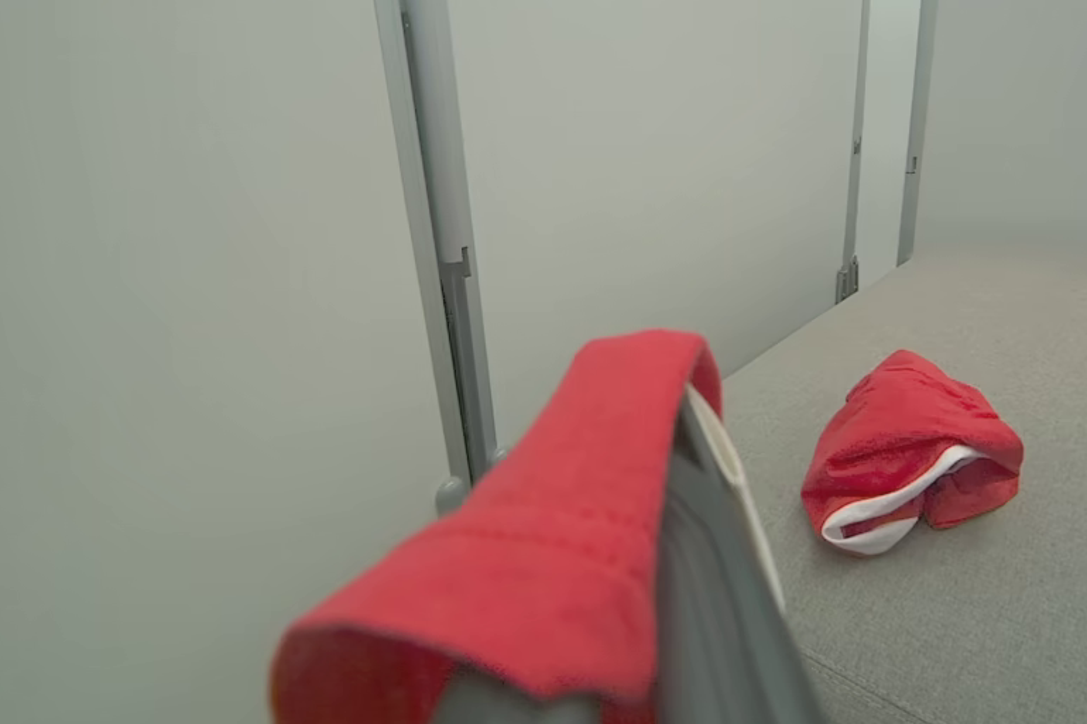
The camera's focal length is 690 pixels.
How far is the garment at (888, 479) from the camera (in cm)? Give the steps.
Real size ≈ 15.4 cm
Edges: (821, 538), (983, 397)
Apparent size = √((983 - 821)² + (538 - 397)²) = 215 px
Depth = focal length · real size / apparent size = 690 · 15.4 / 215 = 49.4 cm
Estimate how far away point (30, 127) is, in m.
0.44
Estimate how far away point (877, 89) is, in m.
1.43
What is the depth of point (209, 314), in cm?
55.0
